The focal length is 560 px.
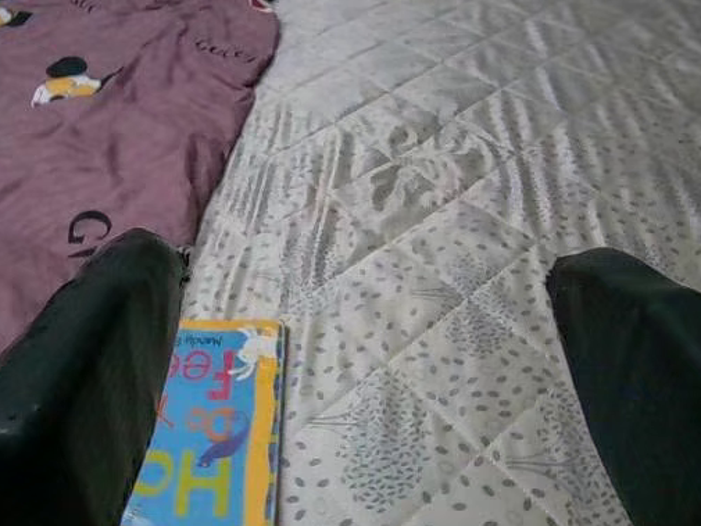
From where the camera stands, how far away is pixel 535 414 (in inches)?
16.75

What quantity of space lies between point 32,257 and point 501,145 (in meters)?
0.48

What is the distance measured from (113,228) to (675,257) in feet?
1.69

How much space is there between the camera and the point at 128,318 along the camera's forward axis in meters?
0.07

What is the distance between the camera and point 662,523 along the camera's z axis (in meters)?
0.08

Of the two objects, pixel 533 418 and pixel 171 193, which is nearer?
pixel 533 418

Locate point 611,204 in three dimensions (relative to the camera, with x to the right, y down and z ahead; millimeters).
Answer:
(252, -57, 563)

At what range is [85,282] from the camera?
0.07 meters

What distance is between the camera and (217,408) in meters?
0.43

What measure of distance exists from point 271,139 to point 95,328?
617 mm

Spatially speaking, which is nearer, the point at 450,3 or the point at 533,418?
the point at 533,418

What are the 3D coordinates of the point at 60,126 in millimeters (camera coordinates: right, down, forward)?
(-353, -165, 671)

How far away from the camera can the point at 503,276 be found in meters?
0.51

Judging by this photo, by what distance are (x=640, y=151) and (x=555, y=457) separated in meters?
0.36

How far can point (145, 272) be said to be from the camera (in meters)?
0.08

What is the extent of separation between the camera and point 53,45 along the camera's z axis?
0.82m

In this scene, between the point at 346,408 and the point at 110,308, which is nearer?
the point at 110,308
